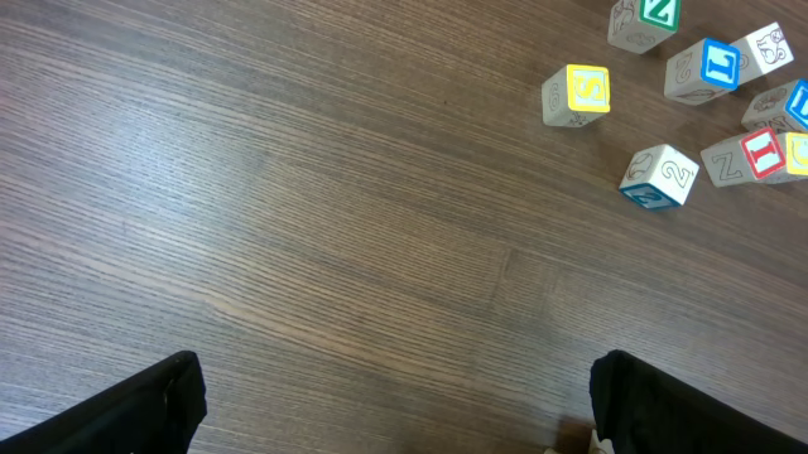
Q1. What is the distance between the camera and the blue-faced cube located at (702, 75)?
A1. 27.2 cm or so.

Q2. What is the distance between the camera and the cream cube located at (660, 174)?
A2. 26.0 cm or so.

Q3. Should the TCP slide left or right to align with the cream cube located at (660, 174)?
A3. The cream cube located at (660, 174)? right.

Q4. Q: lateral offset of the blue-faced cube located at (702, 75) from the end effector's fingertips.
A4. That's 19.9 cm right.

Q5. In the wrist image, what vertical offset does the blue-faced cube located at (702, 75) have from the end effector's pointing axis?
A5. 4.5 cm up in the wrist view.

